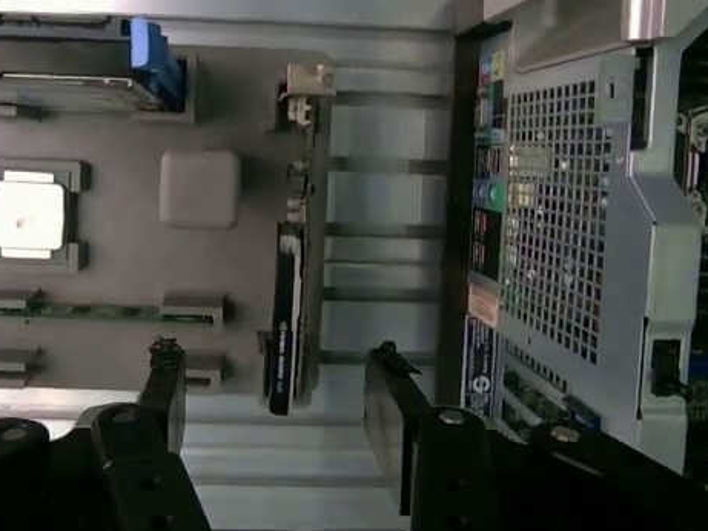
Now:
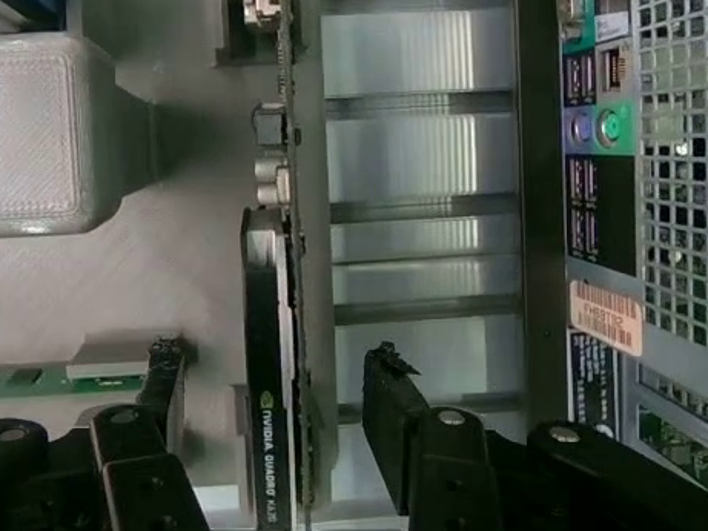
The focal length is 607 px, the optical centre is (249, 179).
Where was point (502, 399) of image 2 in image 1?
[425, 358]
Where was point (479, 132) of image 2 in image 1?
[424, 186]
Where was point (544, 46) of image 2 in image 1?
[466, 138]
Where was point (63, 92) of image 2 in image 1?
[229, 177]
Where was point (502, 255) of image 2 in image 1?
[431, 265]
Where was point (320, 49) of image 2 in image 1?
[329, 126]
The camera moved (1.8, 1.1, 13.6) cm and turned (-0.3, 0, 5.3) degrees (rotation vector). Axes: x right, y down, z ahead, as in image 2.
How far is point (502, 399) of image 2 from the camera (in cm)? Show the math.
In image 1: (425, 358)
Lens distortion: small
Without the rotation = (425, 358) rotated by (0.3, 0, -5.3) degrees = (440, 338)
Shift in x = 440 - 502 = -62 px
Pixels from centre = 440 - 249 = 191 px
Depth = (focal length · move right - pixels from centre · move ahead) / shift = (607 · 1.8 - 191 · 13.6) / (-62) = (1092.6 - 2597.6) / (-62) = -1505 / (-62) = 24.3 cm
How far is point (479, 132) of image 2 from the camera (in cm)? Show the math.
In image 1: (424, 186)
Lens distortion: small
Without the rotation = (424, 186) rotated by (0.3, 0, -5.3) degrees = (424, 167)
Shift in x = 424 - 479 = -55 px
Pixels from centre = 424 - 249 = 175 px
Depth = (focal length · move right - pixels from centre · move ahead) / shift = (607 · 1.8 - 175 · 13.6) / (-55) = (1092.6 - 2380) / (-55) = -1287.4 / (-55) = 23.4 cm
